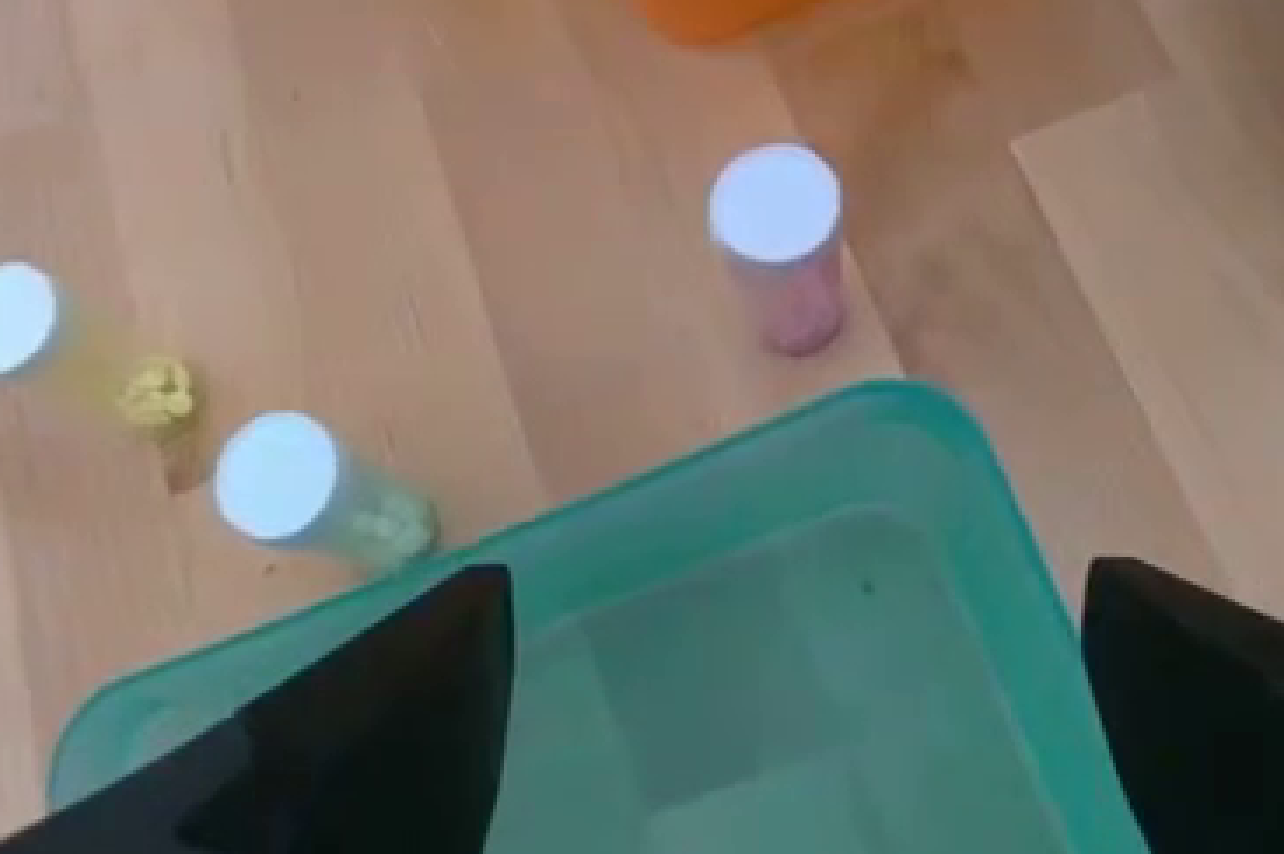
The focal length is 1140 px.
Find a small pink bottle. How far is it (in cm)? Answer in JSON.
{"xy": [778, 194], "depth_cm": 22.8}
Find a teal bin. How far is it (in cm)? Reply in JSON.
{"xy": [816, 848], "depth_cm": 25.0}
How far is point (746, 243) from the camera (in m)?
0.226
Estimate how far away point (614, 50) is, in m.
0.317
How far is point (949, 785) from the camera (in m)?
0.250
